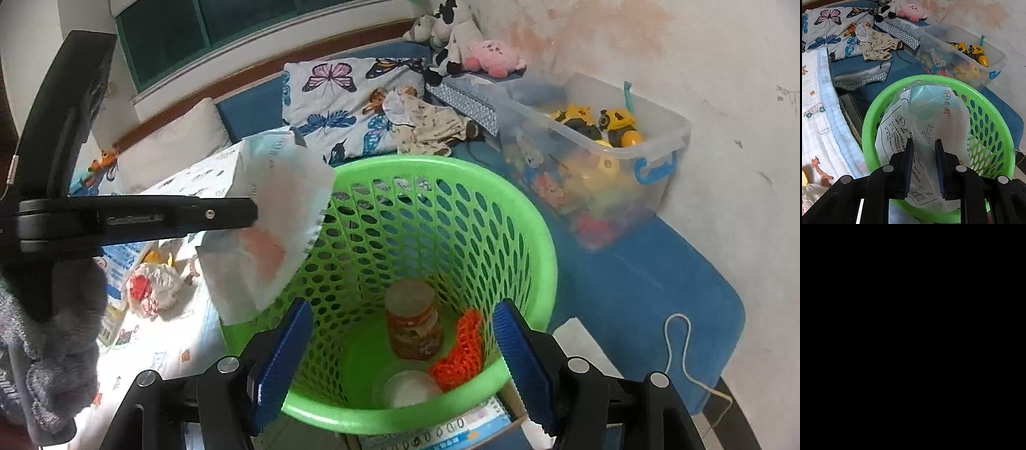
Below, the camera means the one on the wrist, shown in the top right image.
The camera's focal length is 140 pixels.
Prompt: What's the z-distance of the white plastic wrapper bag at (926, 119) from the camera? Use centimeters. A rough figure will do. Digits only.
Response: 11

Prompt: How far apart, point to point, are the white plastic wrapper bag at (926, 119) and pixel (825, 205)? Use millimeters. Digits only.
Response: 95

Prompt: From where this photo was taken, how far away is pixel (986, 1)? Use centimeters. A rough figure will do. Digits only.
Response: 50

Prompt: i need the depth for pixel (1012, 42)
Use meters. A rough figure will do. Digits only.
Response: 0.53

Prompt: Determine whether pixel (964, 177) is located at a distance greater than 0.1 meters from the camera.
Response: no

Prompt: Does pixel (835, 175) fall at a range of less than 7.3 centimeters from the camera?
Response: no

